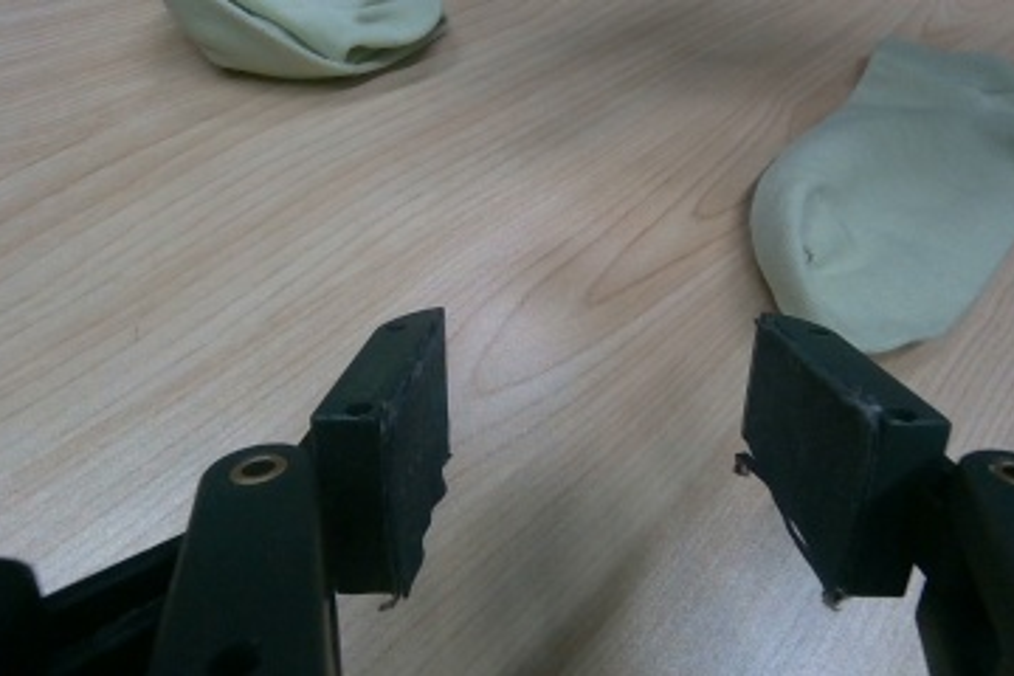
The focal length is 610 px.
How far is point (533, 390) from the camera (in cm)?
14.0
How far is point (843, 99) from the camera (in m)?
0.232
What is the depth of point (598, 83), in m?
0.217
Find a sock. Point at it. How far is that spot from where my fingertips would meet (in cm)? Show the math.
Where the fingertips would meet: at (595, 379), depth ≈ 11.4 cm
Sock: at (905, 190), depth ≈ 19.5 cm
Ahead = object depth − fingertip depth = 19.5 − 11.4 = 8.1 cm
Right of the fingertips ≈ 10.7 cm
Down from the fingertips ≈ -5.5 cm
Distance = √(ahead² + right² + down²) = √(8.1² + 10.7² + (-5.5)²) = 14.5 cm
